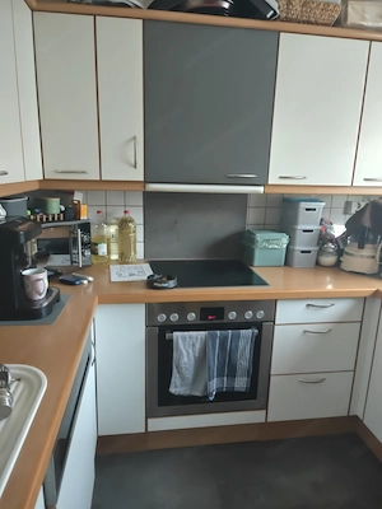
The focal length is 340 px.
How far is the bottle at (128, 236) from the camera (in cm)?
193.7
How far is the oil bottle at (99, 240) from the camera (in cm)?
190.5
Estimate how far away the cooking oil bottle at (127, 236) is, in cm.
193.7
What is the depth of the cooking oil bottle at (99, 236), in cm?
190.5
